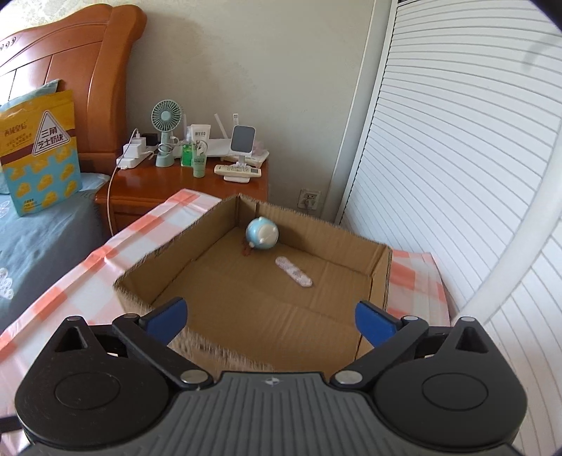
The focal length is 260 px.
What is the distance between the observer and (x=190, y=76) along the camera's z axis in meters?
0.76

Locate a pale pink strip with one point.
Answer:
(293, 271)

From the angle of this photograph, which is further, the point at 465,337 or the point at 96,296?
the point at 96,296

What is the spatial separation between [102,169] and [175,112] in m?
0.31

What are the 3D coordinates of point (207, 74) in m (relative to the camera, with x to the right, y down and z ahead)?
(-0.232, -0.574, 0.756)

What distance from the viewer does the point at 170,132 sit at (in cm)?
71.0

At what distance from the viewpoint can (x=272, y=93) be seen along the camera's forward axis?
0.81 m

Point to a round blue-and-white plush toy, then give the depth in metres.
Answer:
[262,233], 0.365 metres

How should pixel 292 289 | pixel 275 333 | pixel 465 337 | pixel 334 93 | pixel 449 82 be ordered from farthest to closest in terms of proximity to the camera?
pixel 334 93, pixel 449 82, pixel 292 289, pixel 275 333, pixel 465 337

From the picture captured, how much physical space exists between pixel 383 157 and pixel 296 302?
0.59 metres

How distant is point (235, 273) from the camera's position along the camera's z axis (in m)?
0.35

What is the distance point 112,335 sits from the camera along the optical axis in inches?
3.24

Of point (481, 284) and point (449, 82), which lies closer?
point (481, 284)

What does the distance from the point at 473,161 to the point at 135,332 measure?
0.53 metres

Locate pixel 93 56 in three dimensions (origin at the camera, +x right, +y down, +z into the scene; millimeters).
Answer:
(-589, -596, 535)

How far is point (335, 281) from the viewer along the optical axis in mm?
364

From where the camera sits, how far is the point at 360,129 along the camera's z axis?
86.9 cm

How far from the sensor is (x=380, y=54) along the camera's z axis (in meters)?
0.69

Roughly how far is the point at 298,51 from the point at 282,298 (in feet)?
2.69
